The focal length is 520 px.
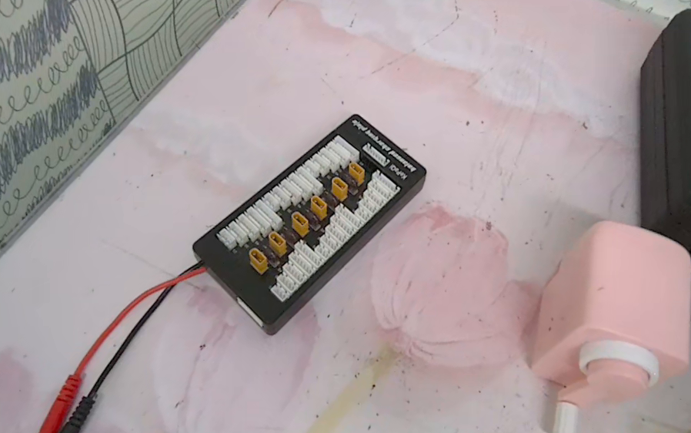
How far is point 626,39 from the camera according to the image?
1.483ft

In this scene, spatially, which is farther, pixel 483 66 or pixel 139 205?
pixel 483 66

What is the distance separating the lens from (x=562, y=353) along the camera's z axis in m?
0.258

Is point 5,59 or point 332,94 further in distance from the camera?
point 332,94

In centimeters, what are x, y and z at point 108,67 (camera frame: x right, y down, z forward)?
(-17.3, -10.2, 40.2)

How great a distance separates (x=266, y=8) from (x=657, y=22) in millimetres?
360

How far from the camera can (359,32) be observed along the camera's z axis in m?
0.437

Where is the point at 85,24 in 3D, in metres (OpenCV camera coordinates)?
(-0.172, -0.120, 0.367)

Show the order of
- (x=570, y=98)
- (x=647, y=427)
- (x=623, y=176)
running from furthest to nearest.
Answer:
(x=570, y=98)
(x=623, y=176)
(x=647, y=427)

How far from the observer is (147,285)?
31.4 cm

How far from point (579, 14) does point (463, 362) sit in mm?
339

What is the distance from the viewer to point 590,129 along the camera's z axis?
0.395 m

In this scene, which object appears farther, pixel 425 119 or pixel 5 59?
pixel 425 119

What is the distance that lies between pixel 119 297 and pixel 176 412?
7.4 centimetres

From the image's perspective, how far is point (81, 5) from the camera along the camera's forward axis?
1.174 ft

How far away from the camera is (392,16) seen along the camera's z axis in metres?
0.450

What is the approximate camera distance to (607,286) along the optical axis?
0.781ft

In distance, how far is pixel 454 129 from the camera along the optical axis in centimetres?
38.8

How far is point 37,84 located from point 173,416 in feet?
0.719

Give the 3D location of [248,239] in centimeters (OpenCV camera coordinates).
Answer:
(-5.6, 1.3, 31.2)

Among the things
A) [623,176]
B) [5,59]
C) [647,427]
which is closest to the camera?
[647,427]

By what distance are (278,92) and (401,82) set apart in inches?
3.78

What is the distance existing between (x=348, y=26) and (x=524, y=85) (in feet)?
0.503
